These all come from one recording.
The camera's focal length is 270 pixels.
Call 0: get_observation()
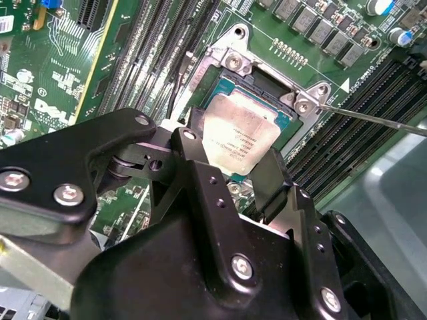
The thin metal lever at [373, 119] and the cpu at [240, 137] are 0.070 meters apart.
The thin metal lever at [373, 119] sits 0.112 meters from the camera.
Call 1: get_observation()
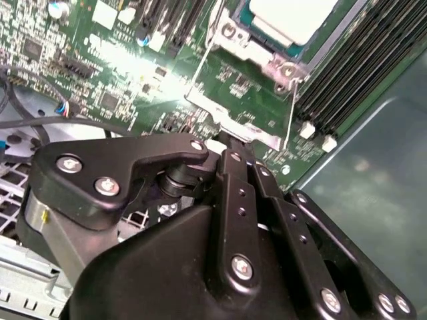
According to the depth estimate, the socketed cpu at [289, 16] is 0.155 meters from the camera.
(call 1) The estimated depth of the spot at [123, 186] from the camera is 0.077 meters.
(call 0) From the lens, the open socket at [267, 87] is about 0.149 meters away.
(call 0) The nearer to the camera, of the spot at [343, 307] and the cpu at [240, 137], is the spot at [343, 307].
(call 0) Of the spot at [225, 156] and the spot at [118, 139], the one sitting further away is the spot at [225, 156].
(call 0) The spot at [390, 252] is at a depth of 0.140 meters.
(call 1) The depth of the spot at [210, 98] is 0.192 meters.
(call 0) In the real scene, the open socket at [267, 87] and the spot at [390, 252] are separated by 0.112 meters, point to point.
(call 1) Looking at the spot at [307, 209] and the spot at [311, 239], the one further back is the spot at [307, 209].
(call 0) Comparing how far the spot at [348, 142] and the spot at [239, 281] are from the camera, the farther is the spot at [348, 142].
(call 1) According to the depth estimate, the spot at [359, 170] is 0.176 meters from the camera.
